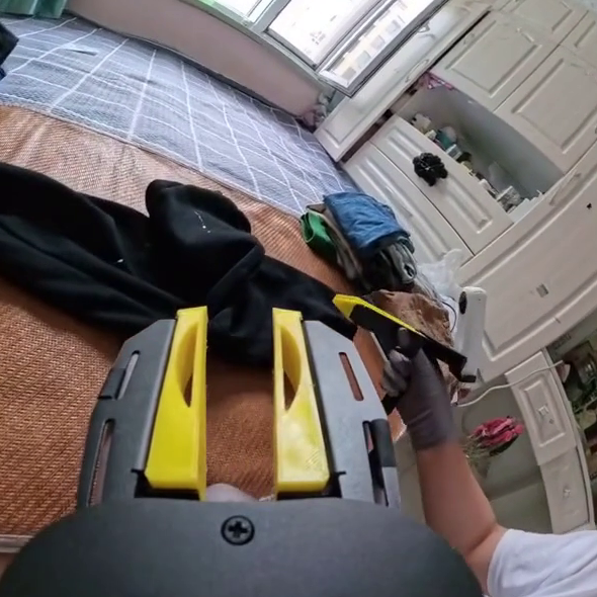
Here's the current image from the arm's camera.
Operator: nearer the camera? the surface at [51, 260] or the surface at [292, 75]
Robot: the surface at [51, 260]
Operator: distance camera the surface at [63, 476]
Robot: 18.0 centimeters
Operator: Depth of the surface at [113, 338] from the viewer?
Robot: 30.9 centimeters
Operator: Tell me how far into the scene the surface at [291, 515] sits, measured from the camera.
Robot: 4.9 centimeters
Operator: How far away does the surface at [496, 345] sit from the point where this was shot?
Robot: 139.0 centimeters
